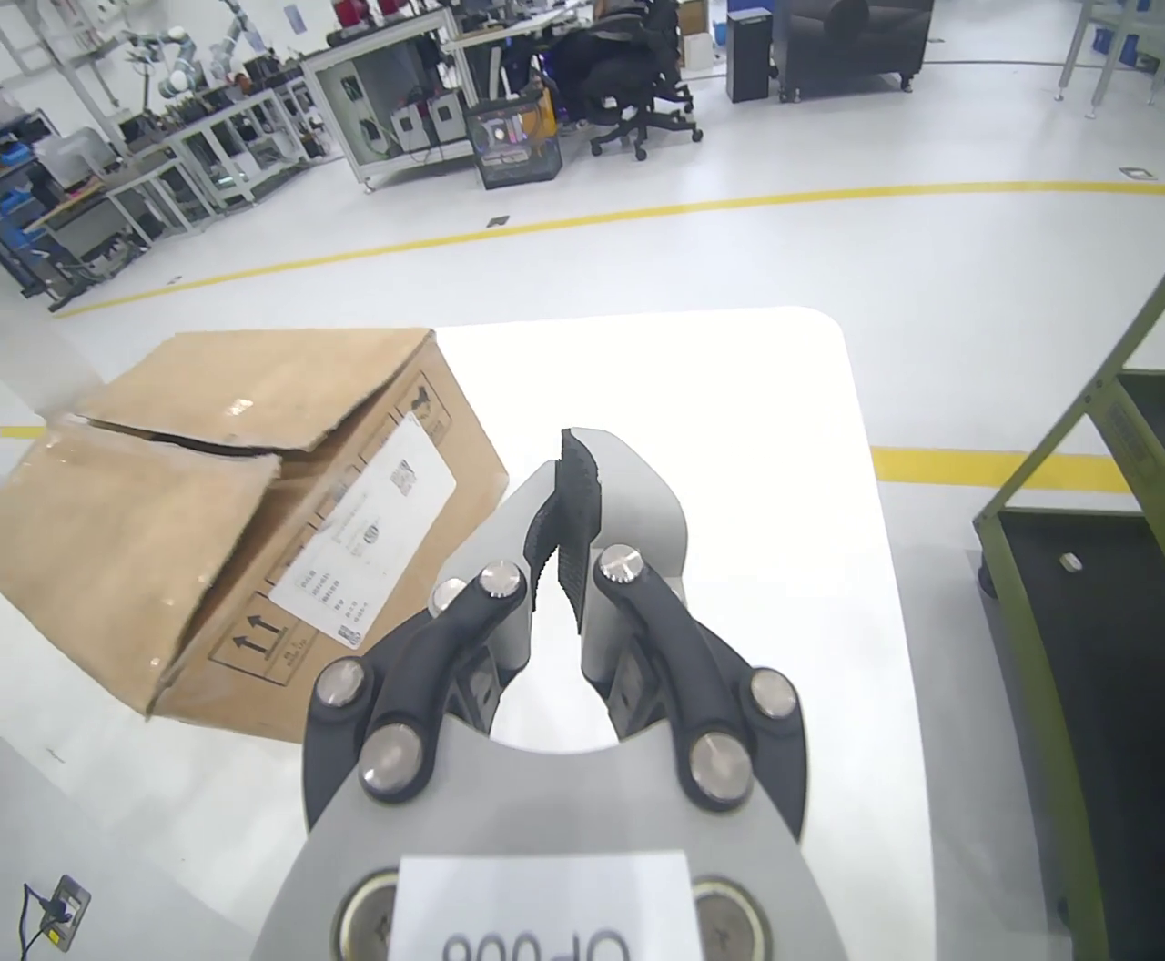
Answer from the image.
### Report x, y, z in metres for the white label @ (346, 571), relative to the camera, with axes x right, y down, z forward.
(-0.127, 0.064, 0.247)

